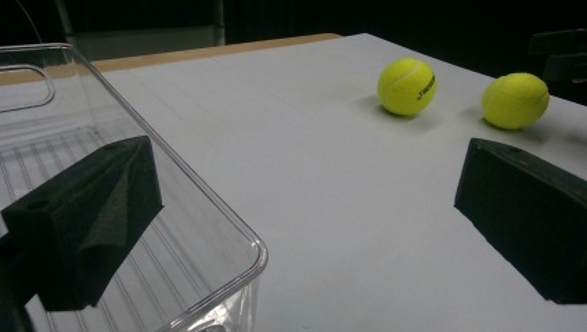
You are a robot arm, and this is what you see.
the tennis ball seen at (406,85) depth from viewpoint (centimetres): 33.2
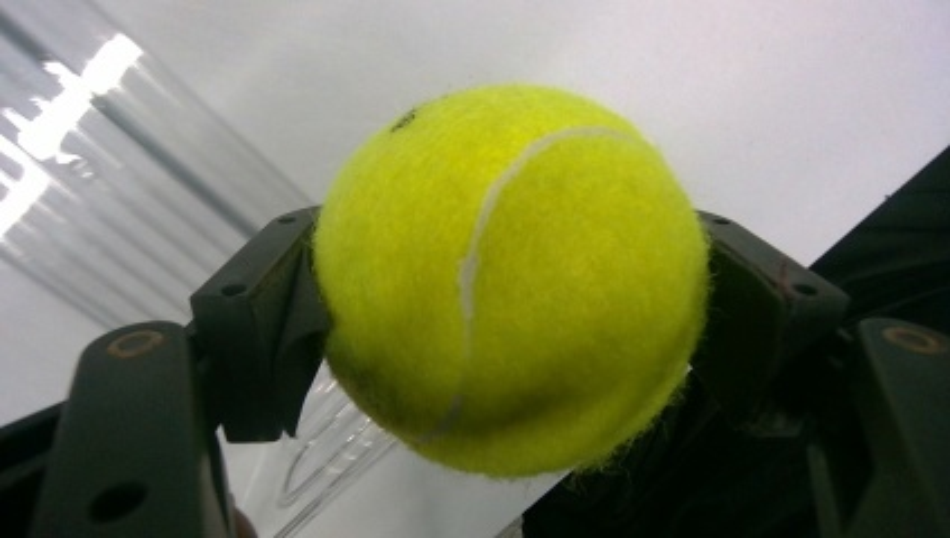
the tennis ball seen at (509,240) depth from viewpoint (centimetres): 7.1
